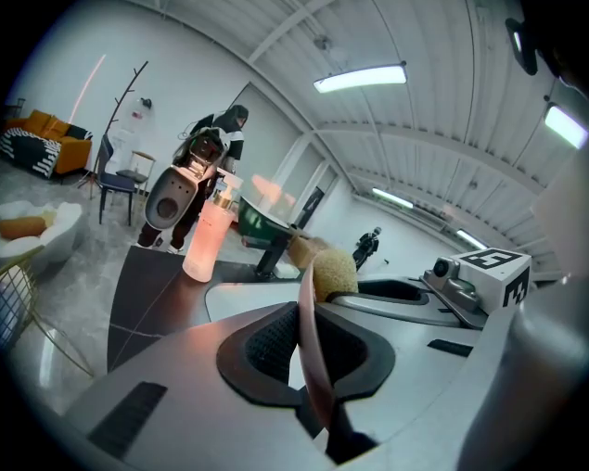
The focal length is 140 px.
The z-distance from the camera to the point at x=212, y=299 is 0.28 m.
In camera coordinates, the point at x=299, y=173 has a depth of 3.35 m.
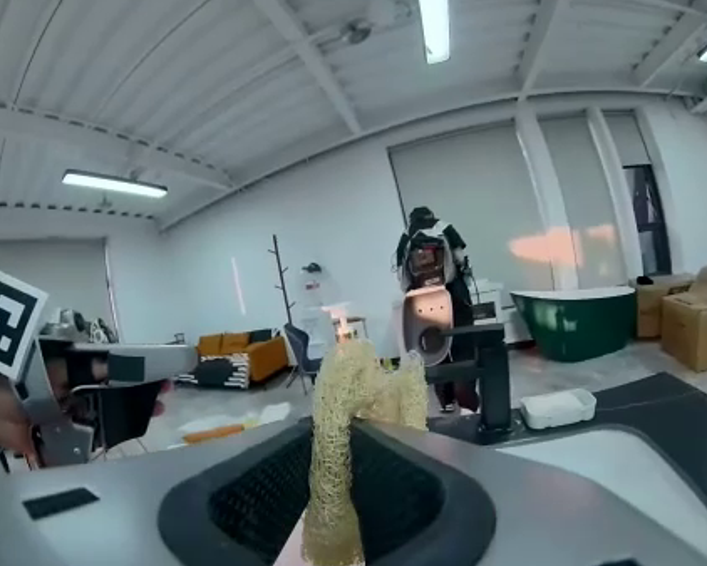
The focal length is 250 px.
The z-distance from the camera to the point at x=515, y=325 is 2.51 m.
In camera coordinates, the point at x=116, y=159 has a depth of 1.92 m.
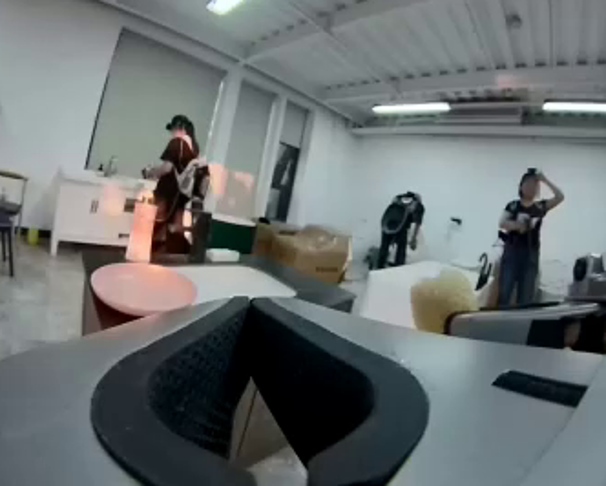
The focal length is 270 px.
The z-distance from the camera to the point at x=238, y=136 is 3.75 m.
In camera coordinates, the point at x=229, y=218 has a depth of 3.66 m.
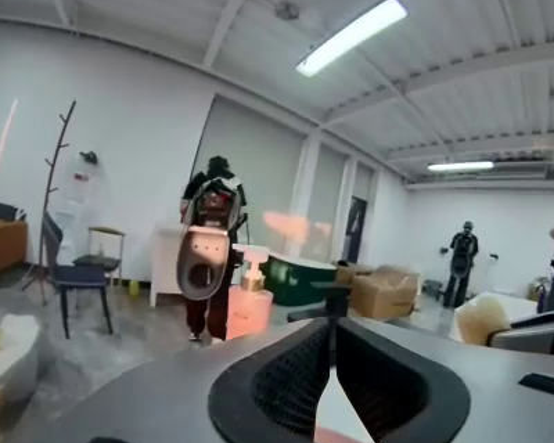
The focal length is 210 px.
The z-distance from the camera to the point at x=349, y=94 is 2.47 m.
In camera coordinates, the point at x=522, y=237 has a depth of 2.28 m.
